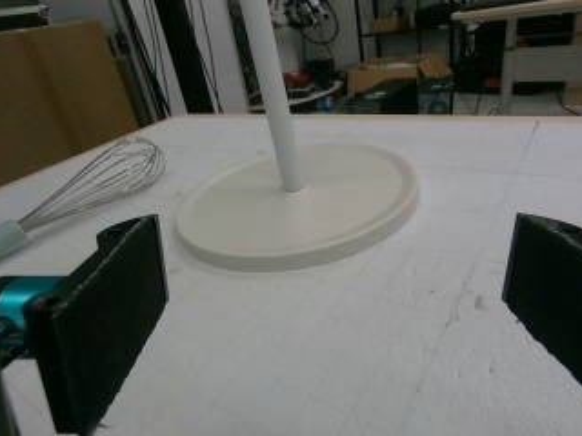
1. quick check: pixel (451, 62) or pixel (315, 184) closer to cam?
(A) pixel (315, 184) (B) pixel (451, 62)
(A)
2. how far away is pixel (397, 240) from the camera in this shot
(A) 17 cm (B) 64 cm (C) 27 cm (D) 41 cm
(C)
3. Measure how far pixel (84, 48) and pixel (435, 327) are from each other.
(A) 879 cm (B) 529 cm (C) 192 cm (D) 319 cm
(C)
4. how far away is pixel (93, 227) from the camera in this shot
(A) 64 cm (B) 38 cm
(B)
